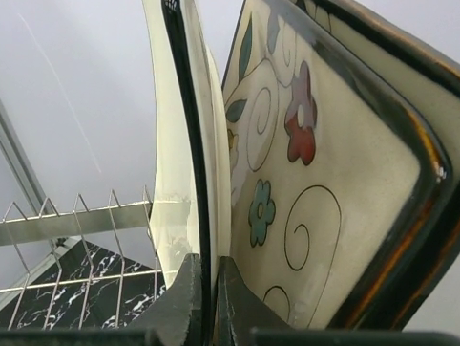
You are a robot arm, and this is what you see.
the flower-patterned plate at (343, 171) from gripper fingertips	61 millimeters.
